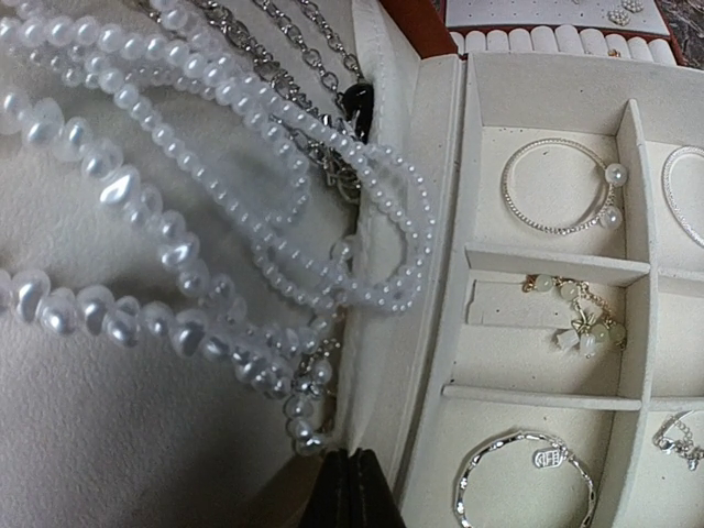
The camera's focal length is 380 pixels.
<question>From the viewpoint of this shot, is the surface at (440, 30) under 3 inches away?</question>
<answer>no</answer>
<question>How far does the surface at (304, 233) sit from the surface at (628, 112) in inches?</question>
<answer>6 inches</answer>
<question>Does the surface at (180, 459) lie farther from the camera than the surface at (628, 112)?</question>
<answer>no</answer>
<question>Please report the distance between the lens and the surface at (603, 217). Answer in inches.</question>
<answer>6 inches</answer>
<question>Quick check: how far is the surface at (180, 459) from the surface at (535, 439) in inches?</question>
<answer>5 inches</answer>
<question>For this image, determine the depth of the surface at (535, 439). Answer in inches.</question>
<answer>5 inches</answer>
<question>For this image, determine the depth of the surface at (304, 233). Answer in inches.</question>
<answer>4 inches</answer>
